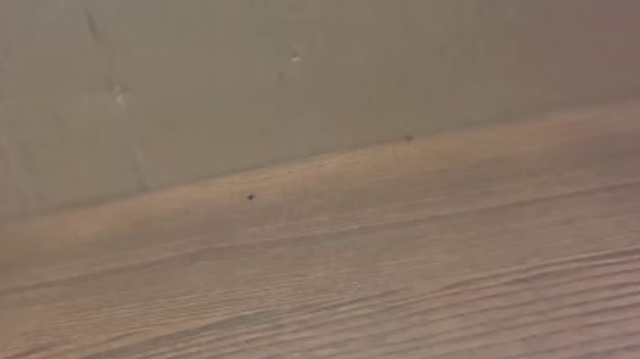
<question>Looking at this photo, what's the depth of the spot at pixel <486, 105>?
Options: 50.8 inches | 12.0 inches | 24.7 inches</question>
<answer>24.7 inches</answer>
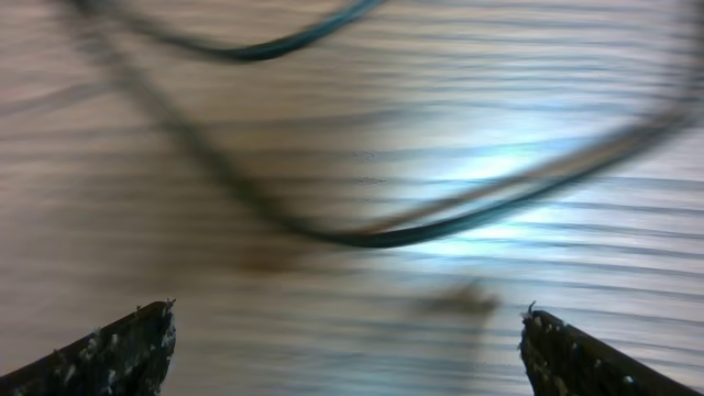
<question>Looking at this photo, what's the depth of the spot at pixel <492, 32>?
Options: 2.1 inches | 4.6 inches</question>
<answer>4.6 inches</answer>
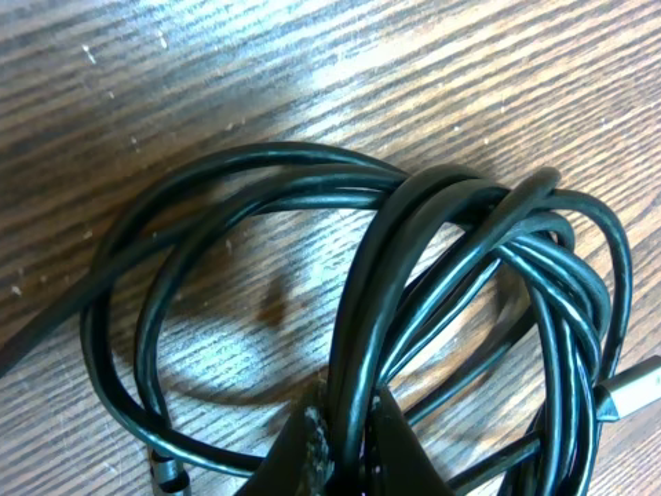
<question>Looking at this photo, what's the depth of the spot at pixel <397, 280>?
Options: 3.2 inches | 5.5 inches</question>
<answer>3.2 inches</answer>
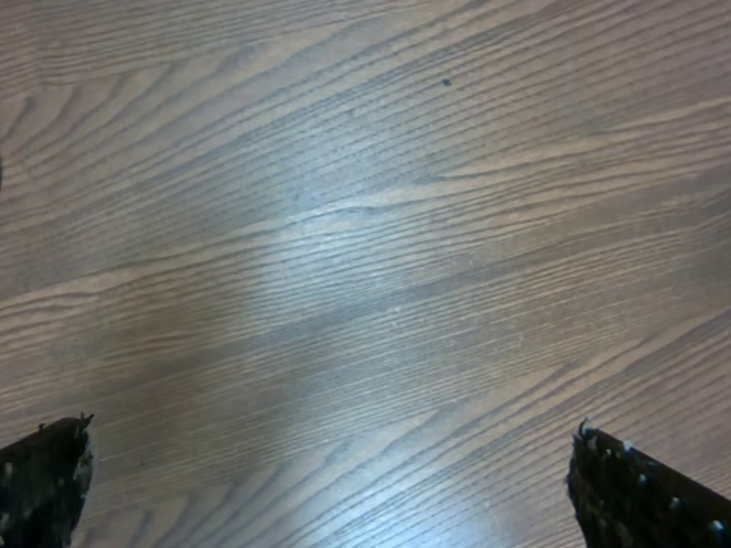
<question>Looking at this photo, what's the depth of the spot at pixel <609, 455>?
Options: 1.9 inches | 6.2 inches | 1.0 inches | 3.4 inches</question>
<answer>3.4 inches</answer>
